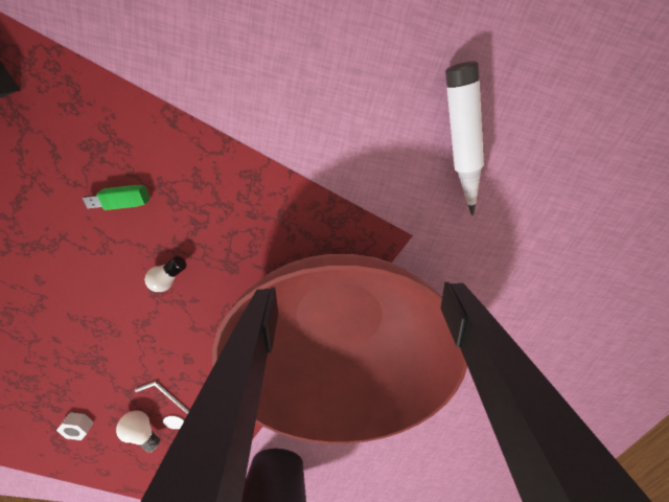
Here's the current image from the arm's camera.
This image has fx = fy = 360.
what is distance of the marker @ column 466, row 126 to the camera
Answer in metres. A rough figure will do. Tell me briefly.

About 0.21 metres from the camera.

what is distance of the bulb @ column 164, row 274 to the camera
Answer in metres. A rough figure will do. Tell me briefly.

About 0.27 metres from the camera.

what is distance of the bowl @ column 351, row 350 to the camera
Answer in metres. A rough figure will do. Tell me briefly.

About 0.33 metres from the camera.

what is distance of the plug @ column 118, row 198 to the camera
Answer in metres. A rough figure will do. Tell me briefly.

About 0.24 metres from the camera.

what is distance of the cup @ column 275, row 477 to the camera
Answer in metres. A rough figure will do. Tell me briefly.

About 0.39 metres from the camera.

what is distance of the coin @ column 174, row 421 to the camera
Answer in metres. A rough figure will do. Tell me briefly.

About 0.39 metres from the camera.

I'd like the distance from the camera to pixel column 429, row 68. Answer in metres. A rough figure will do. Tell me briefly.

0.21 metres, roughly.

What distance is the hex key @ column 165, row 392 from the camera at, in metres? A rough figure will do. Tell me briefly.

Depth: 0.36 metres.

